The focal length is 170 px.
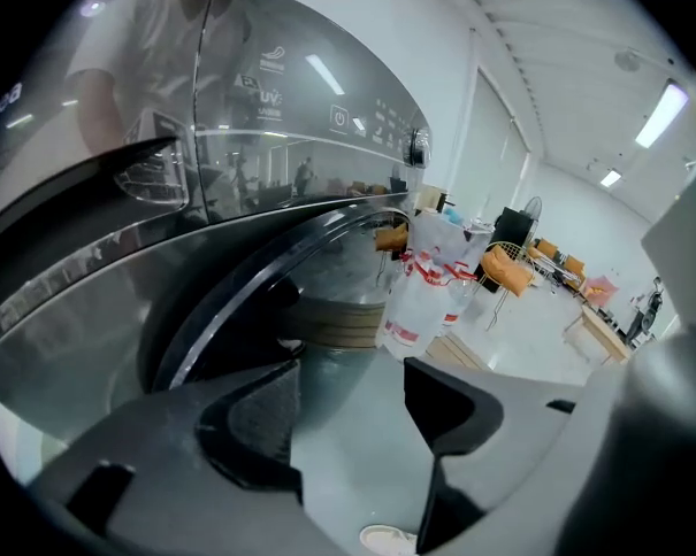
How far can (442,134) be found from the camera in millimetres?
1042

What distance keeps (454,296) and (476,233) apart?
47.2cm

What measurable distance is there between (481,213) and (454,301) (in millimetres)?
2702

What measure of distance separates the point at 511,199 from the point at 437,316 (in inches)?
184.91

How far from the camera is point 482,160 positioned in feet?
5.70

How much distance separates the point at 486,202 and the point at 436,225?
7.838 ft

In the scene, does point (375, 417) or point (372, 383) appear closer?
point (375, 417)

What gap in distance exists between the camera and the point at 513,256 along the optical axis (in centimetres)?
136.5

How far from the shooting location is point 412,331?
731mm

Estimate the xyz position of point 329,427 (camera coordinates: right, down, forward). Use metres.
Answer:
(-0.070, 0.533, 0.508)

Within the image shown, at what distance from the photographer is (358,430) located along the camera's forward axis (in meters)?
0.53

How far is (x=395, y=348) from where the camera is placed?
0.82 metres

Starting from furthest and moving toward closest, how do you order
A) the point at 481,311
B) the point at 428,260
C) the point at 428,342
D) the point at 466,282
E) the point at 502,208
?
the point at 502,208 > the point at 481,311 > the point at 428,260 > the point at 466,282 > the point at 428,342

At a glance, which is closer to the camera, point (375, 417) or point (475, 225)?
point (375, 417)

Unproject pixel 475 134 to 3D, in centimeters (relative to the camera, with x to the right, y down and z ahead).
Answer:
(151.0, -171.6, 140.8)

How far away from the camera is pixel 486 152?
167.6 cm

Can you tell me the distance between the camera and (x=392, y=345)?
823 mm
